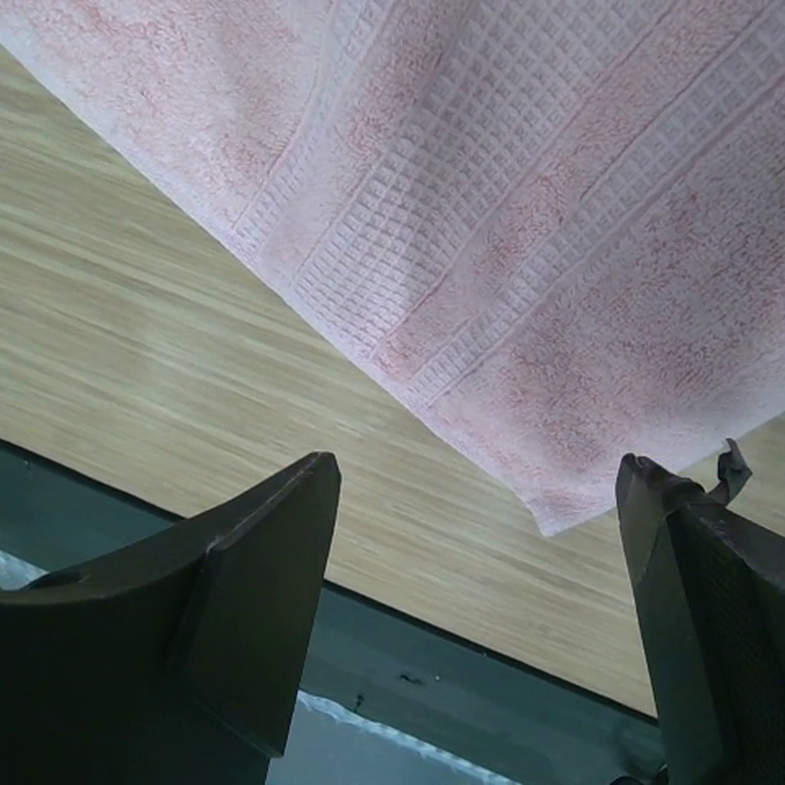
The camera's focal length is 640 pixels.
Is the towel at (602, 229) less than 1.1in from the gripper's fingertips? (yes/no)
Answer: no
